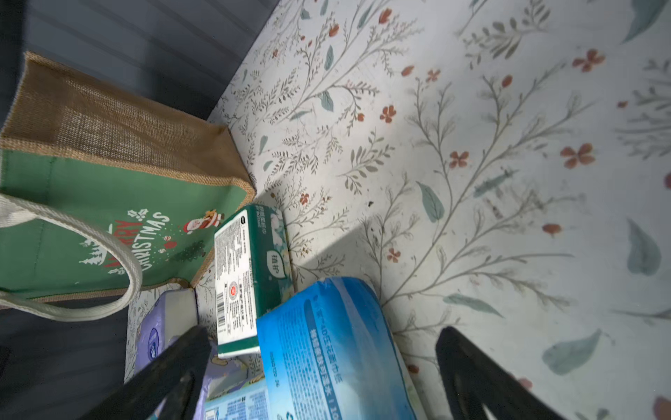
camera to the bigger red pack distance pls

I can't see the bigger red pack here.

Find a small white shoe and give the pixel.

I can't see the small white shoe here.

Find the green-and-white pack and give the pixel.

(247, 269)

